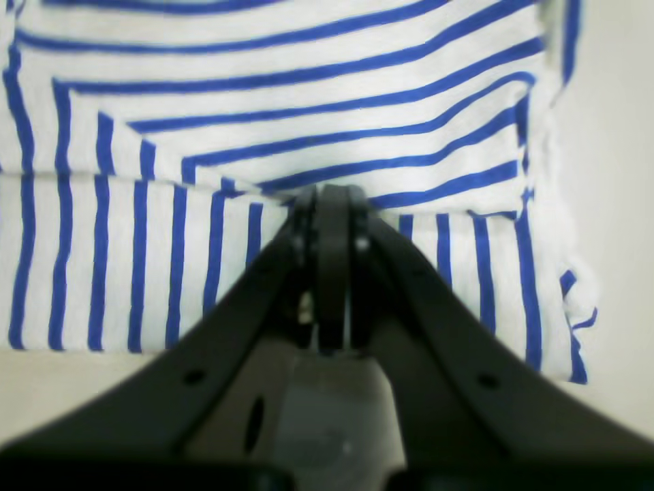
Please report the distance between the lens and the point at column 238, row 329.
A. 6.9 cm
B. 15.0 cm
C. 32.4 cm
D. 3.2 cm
A

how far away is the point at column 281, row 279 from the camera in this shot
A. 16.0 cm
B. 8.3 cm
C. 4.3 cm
B

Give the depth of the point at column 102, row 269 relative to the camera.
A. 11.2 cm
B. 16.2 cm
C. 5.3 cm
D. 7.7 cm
B

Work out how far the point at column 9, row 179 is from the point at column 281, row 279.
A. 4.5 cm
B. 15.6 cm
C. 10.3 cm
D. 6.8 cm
B

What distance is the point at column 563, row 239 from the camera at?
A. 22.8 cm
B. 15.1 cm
B

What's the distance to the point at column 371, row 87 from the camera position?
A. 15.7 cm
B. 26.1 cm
A

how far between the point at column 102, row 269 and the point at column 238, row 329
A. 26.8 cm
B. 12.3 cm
B

